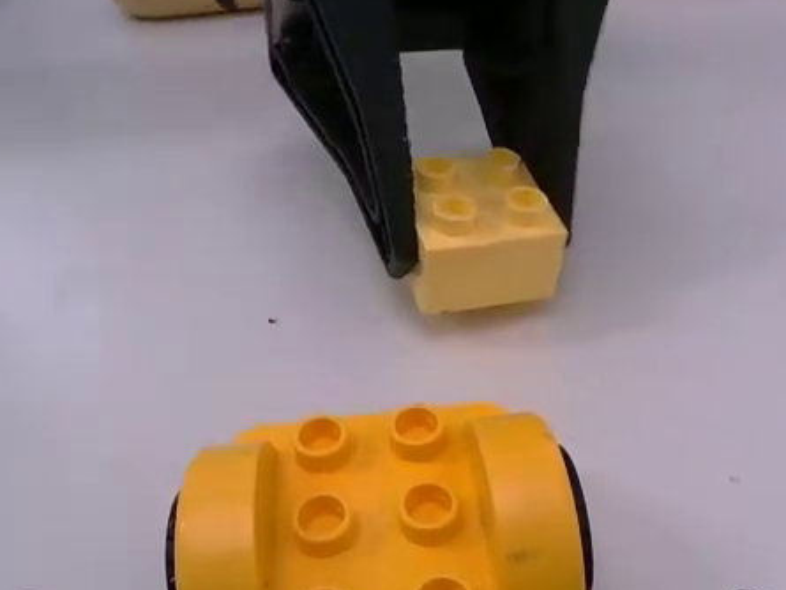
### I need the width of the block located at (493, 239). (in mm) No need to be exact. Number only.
32

